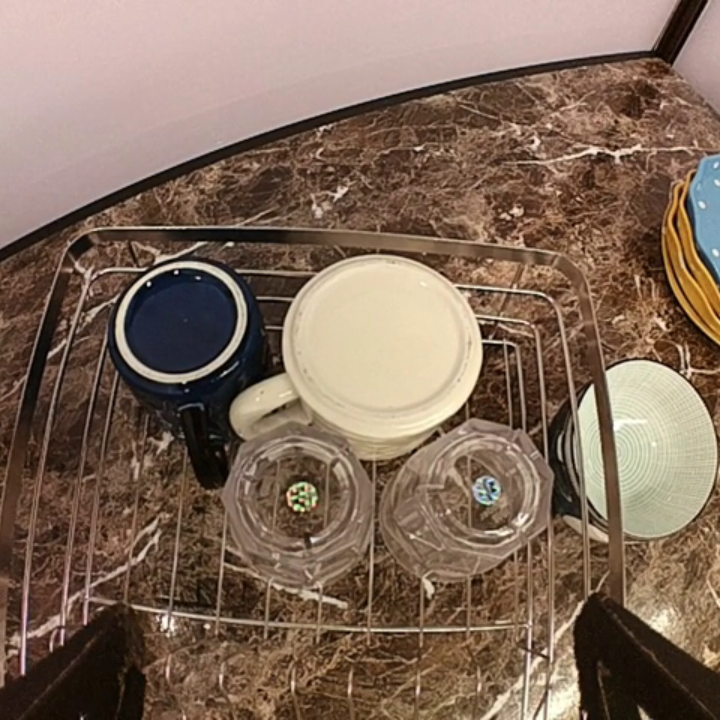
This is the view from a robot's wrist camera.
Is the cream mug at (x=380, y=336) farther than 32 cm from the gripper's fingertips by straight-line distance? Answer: No
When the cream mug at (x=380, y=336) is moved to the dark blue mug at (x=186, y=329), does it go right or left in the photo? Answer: Left
